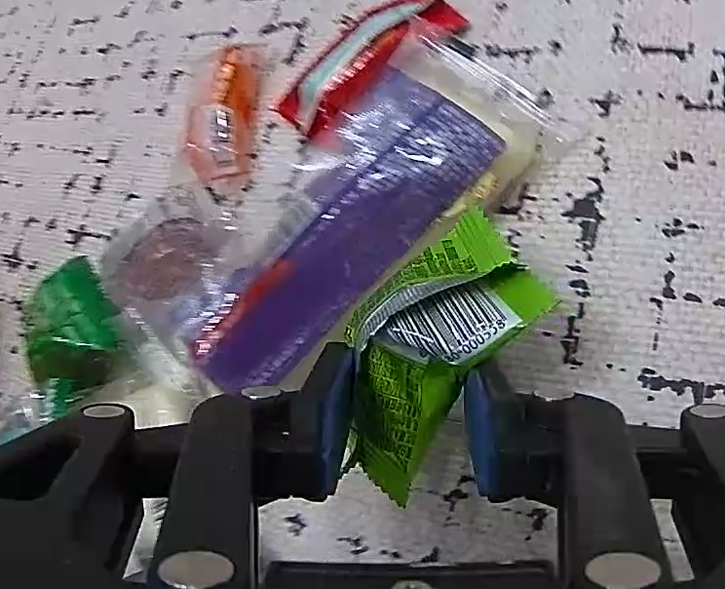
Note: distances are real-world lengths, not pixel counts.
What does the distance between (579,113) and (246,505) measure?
0.169 meters

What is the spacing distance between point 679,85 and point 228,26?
0.646 ft

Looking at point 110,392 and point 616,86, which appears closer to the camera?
point 616,86

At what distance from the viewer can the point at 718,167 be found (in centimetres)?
18.0

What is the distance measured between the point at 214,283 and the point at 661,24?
0.513 ft

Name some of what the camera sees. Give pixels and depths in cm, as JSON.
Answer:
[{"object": "purple packet", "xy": [362, 198], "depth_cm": 19.1}, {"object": "light green packet", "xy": [421, 354], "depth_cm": 13.2}]

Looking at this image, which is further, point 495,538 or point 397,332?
point 495,538

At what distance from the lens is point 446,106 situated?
195 millimetres

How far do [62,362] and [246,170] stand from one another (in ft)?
0.316

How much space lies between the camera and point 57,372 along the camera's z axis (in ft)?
0.791

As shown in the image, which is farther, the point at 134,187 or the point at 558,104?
the point at 134,187

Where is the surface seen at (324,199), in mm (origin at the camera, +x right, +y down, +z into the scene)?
(-10, -25, 194)

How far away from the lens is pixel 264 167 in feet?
0.855

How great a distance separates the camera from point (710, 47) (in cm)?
19.1

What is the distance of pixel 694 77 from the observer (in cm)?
19.1

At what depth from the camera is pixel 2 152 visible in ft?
1.169

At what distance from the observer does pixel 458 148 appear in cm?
19.1

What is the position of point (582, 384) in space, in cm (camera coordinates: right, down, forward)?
(5.5, 2.4, 17.7)
